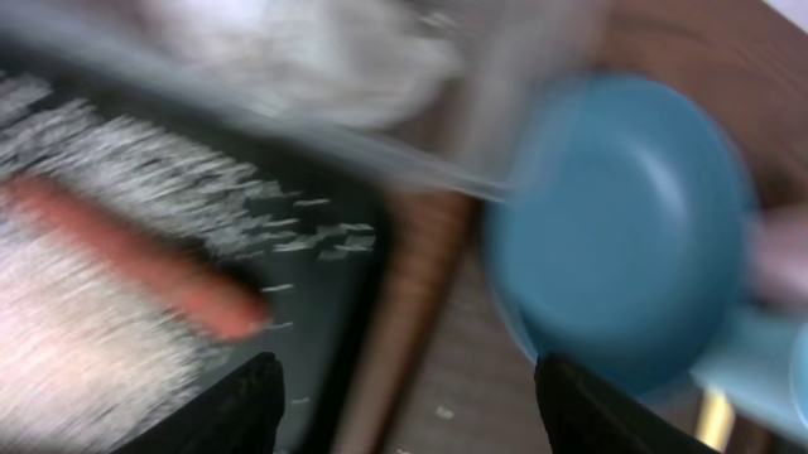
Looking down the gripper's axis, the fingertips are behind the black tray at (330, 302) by 0.123 metres.
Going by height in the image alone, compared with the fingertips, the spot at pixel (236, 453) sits lower.
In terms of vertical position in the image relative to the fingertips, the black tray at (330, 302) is further up.
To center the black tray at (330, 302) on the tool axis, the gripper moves 0.044 metres to the left and 0.071 metres down.
